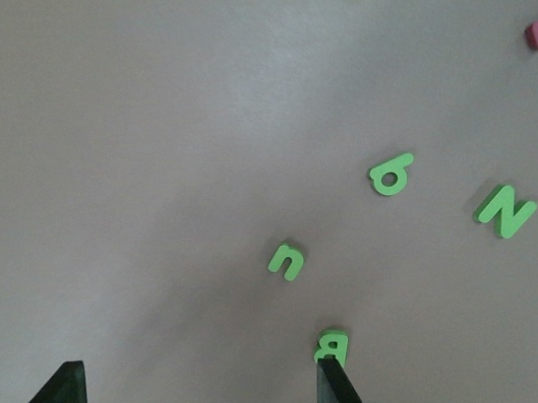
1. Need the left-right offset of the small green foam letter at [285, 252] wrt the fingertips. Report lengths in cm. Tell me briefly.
5.7 cm right to line up with the small green foam letter at [285, 252].
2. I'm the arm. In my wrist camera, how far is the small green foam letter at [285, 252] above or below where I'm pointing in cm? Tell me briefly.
It's 2.0 cm up.
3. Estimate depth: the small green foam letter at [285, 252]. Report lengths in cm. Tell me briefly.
About 30.9 cm.
